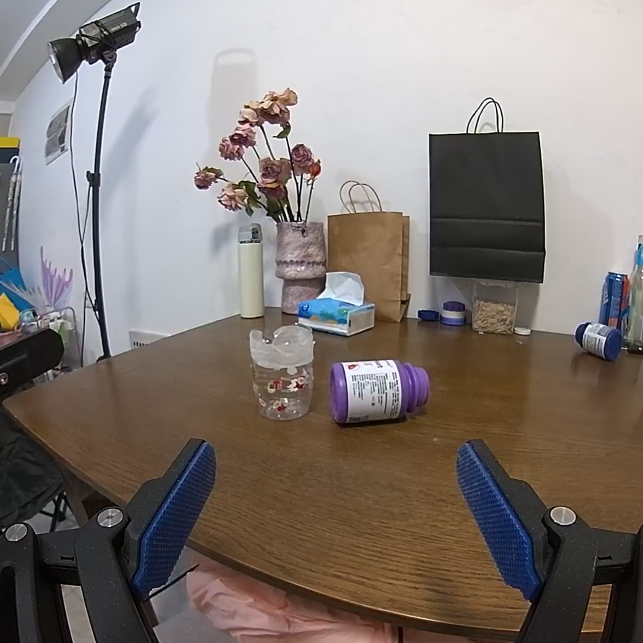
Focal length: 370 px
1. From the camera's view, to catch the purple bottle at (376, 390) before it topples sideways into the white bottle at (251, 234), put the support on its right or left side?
left
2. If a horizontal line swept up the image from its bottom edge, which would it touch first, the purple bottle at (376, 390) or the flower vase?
the purple bottle
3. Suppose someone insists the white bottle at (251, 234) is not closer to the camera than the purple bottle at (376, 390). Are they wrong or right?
right
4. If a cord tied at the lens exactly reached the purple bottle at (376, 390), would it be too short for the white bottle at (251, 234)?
yes
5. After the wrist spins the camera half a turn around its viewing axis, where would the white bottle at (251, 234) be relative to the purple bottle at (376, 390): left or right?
right
